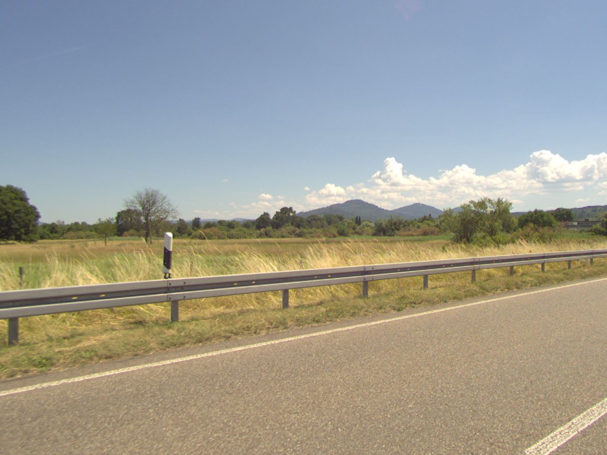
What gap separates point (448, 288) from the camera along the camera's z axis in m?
10.5

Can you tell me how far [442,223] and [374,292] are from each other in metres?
51.5

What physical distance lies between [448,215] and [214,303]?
5229 centimetres

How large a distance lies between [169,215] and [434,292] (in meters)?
73.6

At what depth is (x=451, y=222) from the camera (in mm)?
56225

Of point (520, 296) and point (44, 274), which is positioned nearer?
point (520, 296)

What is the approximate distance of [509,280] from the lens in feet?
38.6

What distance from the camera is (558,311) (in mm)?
8337

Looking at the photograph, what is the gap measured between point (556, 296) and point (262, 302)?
6268mm

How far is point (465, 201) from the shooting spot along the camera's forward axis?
5520 cm

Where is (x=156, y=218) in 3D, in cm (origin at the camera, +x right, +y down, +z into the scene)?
(-2471, -146, 7983)

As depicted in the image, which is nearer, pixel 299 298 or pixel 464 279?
pixel 299 298

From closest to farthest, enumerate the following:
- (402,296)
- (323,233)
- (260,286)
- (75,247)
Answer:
(260,286) < (402,296) < (323,233) < (75,247)

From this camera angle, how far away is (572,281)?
41.9 feet

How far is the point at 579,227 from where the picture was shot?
4570cm

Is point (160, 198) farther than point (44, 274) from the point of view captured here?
Yes

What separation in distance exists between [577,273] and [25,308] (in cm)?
1441

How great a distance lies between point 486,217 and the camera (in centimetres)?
5459

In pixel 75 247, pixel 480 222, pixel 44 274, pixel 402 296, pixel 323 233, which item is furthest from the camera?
pixel 75 247

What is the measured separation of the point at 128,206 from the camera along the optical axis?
7685cm

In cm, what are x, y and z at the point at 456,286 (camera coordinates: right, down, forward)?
(348, 128, 1074)

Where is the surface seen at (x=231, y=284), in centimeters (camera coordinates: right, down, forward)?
(-112, 84, 733)

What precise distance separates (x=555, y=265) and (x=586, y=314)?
8.15 meters
